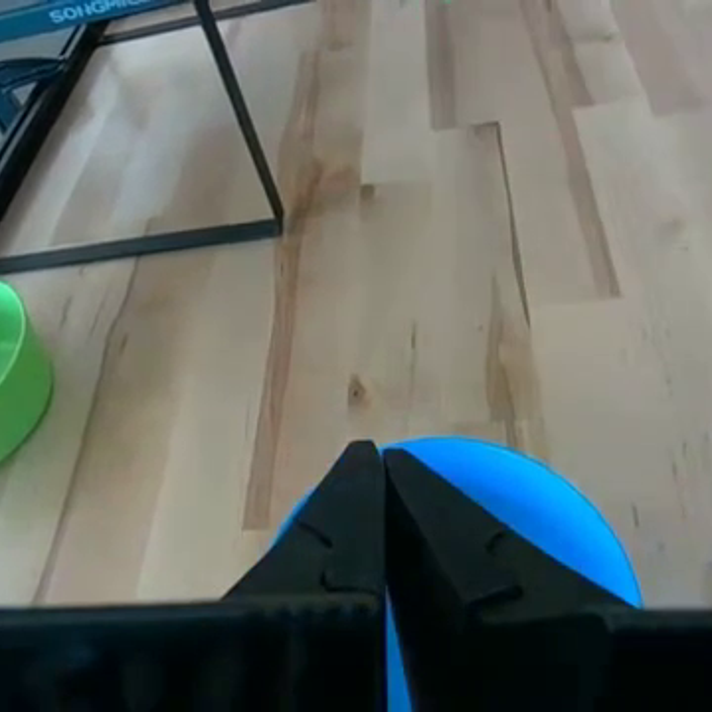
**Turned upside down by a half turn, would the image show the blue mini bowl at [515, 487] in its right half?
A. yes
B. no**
B

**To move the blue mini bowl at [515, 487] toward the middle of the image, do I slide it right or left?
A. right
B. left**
B

